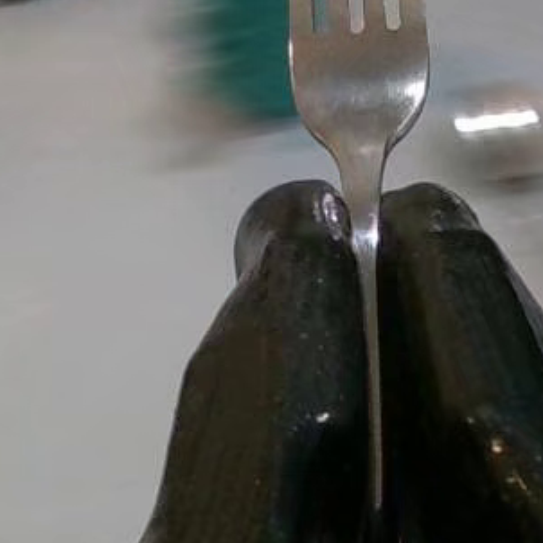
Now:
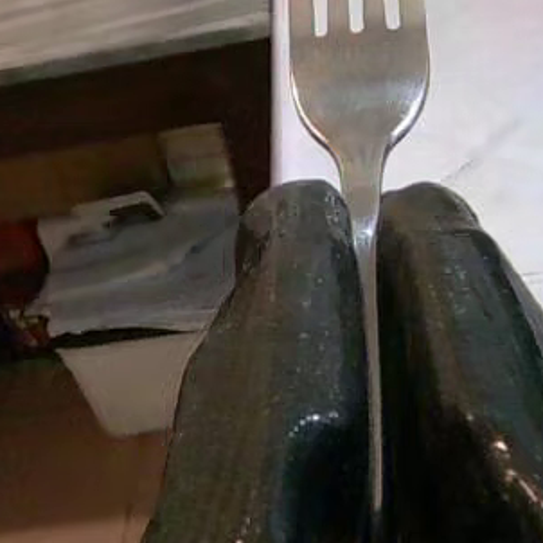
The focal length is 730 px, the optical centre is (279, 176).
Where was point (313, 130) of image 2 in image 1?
moved
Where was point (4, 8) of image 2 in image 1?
out of view
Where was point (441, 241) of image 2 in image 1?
on the gripper
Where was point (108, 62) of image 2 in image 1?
out of view
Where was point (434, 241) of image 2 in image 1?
on the gripper
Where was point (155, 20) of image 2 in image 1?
out of view
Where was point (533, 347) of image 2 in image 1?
on the gripper
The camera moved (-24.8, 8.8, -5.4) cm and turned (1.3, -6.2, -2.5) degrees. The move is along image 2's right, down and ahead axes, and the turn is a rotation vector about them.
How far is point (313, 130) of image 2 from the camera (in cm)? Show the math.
Match in image 1: it moved, so can't triangulate
Estimated depth ~ 11.3 cm
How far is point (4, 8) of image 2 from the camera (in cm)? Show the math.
Match in image 1: out of view, so can't triangulate
Estimated depth ~ 78.7 cm
